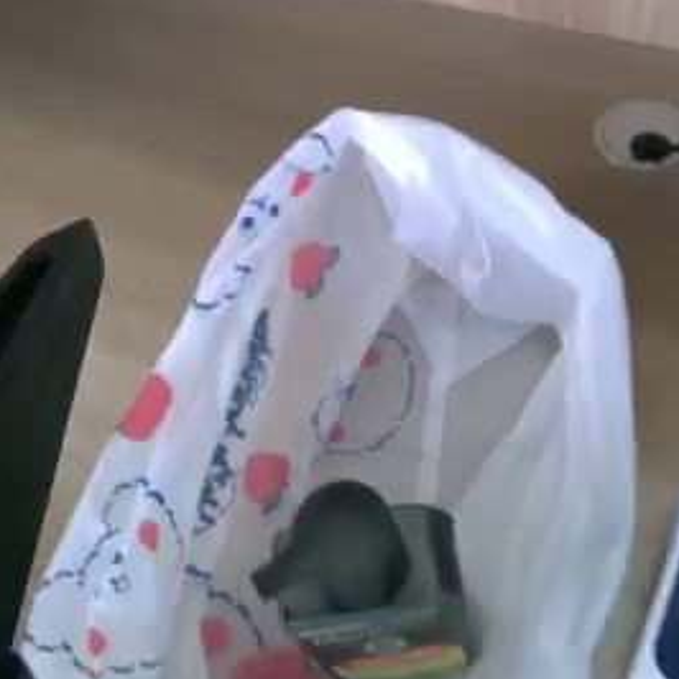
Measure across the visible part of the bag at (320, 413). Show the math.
Physical size ≈ 20.0 cm
Edge pixels: (125, 416), (628, 409)
Apparent size = √((628 − 125)² + (416 − 409)²) = 503 px
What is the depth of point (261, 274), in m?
0.347
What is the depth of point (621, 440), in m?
0.334
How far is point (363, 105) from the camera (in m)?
0.556
